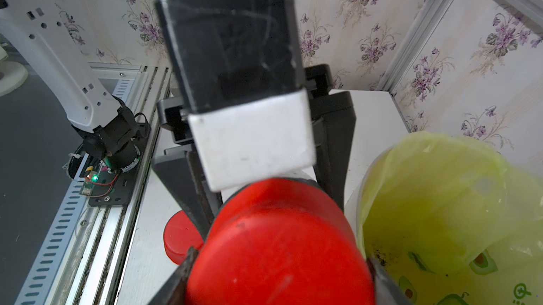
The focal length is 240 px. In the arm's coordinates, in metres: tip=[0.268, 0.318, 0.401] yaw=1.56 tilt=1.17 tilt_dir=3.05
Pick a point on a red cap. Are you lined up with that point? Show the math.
Red cap: at (280, 284)
Spot straight below the gripper: (283, 270)
Gap right in the image ≈ -0.006 m
Gap up in the image ≈ -0.010 m
Image right, in the arm's axes = (cos(yaw), sin(yaw)) = (cos(1.56), sin(1.56)) = (0.011, 1.000)
Image up, in the arm's axes = (-sin(yaw), cos(yaw)) = (-1.000, 0.011)
Move = gap right · image right + gap up · image up = -0.006 · (0.011, 1.000) + (-0.010) · (-1.000, 0.011) = (0.010, -0.006) m
Goal = tip + move = (0.268, 0.318) + (0.010, -0.006) = (0.278, 0.312) m
Length of the move = √(0.010² + (-0.006)²) = 0.012 m
Lined up (within 0.02 m)? 0.012 < 0.02, so yes
